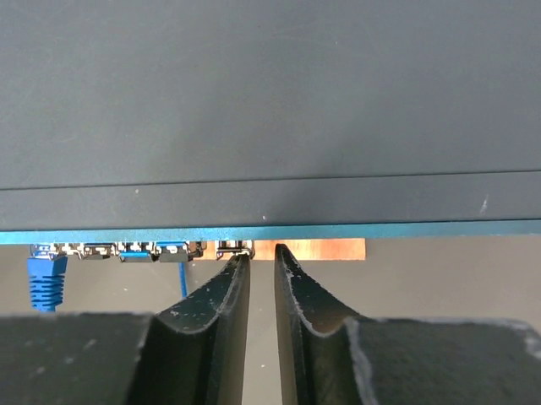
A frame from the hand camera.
The estimated depth of the spot at pixel [152, 369] from the camera is 3.4 cm.
The actual distance between the spot at pixel [385, 41] and the spot at pixel [301, 319] is close to 9.6 cm.
The depth of the spot at pixel [414, 274] is 39.6 cm.
Looking through the camera, the spot at pixel [286, 280] is about 10.3 cm away.
